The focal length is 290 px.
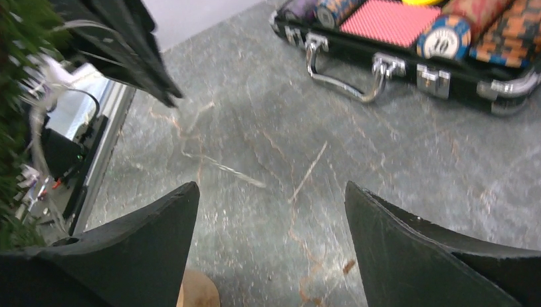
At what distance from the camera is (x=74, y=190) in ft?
1.385

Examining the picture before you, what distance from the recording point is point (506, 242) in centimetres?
17.7

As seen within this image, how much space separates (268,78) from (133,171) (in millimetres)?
224

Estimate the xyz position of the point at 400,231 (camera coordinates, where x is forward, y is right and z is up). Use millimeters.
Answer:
(85, 39, -23)

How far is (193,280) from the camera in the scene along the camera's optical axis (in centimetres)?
26.1

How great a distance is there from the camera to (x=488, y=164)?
205 millimetres

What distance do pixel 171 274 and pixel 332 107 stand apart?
23.6cm

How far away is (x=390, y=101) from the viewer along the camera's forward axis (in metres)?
0.272

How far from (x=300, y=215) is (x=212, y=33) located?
16.08 inches

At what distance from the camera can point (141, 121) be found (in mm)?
464

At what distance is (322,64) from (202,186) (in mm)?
200

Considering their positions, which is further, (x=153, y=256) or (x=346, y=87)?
(x=346, y=87)

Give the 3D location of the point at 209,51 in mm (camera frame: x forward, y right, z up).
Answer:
(491, -105, 174)

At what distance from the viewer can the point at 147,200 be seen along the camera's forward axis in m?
0.352

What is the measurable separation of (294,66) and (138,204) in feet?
0.854

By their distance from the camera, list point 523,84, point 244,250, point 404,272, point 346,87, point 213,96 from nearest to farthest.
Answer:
point 404,272 → point 523,84 → point 244,250 → point 346,87 → point 213,96

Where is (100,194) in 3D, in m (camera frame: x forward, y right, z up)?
(0.406, -0.240, -0.057)

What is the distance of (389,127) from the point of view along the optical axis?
0.258 metres

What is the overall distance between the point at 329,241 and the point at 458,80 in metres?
0.158

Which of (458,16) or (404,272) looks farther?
(458,16)

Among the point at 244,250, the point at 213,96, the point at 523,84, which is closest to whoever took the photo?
the point at 523,84

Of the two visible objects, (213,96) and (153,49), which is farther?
(213,96)

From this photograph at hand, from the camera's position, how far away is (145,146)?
420 mm
